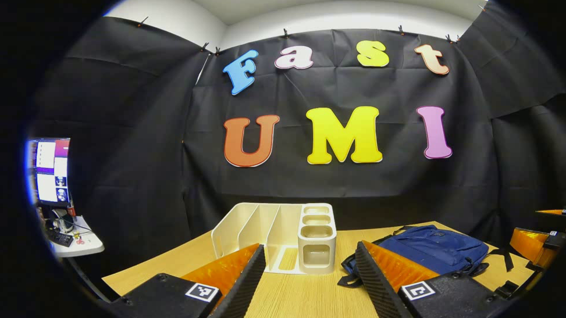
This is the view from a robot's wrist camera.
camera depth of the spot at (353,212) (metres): 0.727
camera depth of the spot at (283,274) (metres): 0.395
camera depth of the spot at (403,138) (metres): 0.693
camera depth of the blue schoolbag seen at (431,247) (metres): 0.304
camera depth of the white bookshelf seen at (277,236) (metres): 0.545
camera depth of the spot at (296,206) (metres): 0.596
